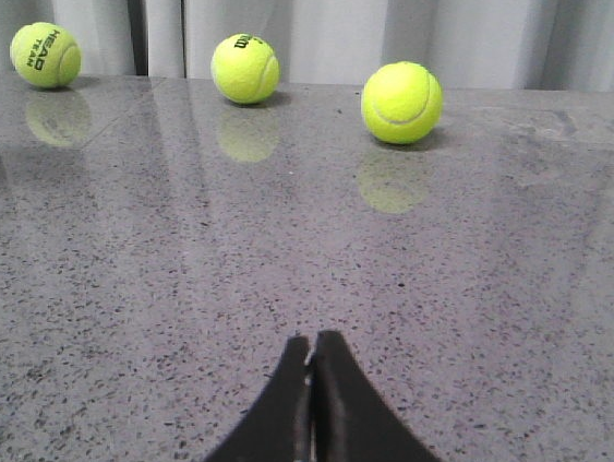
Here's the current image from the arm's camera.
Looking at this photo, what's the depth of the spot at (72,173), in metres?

0.386 m

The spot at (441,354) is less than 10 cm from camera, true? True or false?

false

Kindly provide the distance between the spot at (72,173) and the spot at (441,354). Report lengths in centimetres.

28.9 cm

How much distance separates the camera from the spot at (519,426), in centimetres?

19.4 cm

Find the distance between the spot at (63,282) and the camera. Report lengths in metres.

0.268 m

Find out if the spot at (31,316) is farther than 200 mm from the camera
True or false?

true

